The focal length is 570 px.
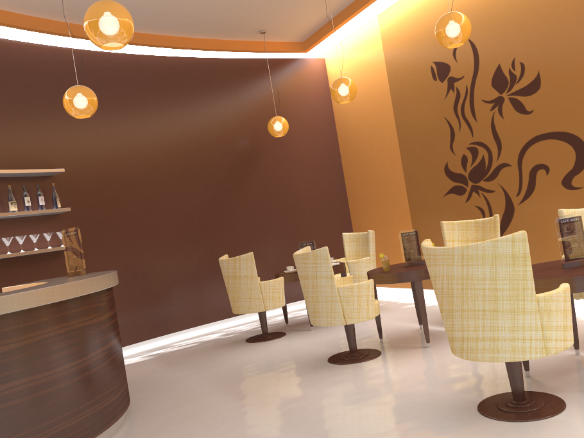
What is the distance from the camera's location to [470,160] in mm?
6565

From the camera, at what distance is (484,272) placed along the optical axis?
2.92 m

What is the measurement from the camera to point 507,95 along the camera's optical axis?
5.97 m

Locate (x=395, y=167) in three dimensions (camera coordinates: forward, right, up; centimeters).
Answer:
(786, 143, 72)

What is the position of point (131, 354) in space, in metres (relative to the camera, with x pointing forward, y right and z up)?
(6.93, -1.95, -1.64)

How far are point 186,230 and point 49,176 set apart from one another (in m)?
1.89

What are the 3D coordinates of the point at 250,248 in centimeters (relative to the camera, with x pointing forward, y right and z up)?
(823, -60, -42)

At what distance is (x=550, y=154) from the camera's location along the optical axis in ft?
18.3

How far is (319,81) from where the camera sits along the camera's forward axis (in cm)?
903

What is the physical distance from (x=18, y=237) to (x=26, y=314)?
3018 millimetres

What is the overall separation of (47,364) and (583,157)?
4795mm

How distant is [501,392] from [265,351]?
283 cm

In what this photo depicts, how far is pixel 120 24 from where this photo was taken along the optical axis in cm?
343

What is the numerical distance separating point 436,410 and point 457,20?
10.0 feet

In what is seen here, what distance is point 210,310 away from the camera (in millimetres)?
7800

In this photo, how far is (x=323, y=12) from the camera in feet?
25.1

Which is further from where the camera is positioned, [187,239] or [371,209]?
[371,209]

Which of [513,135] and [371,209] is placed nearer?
[513,135]

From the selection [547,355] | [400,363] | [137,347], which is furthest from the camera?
[137,347]

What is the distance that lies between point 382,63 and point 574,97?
3.06 meters

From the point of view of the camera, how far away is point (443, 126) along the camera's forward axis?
271 inches

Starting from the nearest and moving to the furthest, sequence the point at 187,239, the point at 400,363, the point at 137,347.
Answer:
the point at 400,363, the point at 137,347, the point at 187,239

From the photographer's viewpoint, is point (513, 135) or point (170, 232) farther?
point (170, 232)
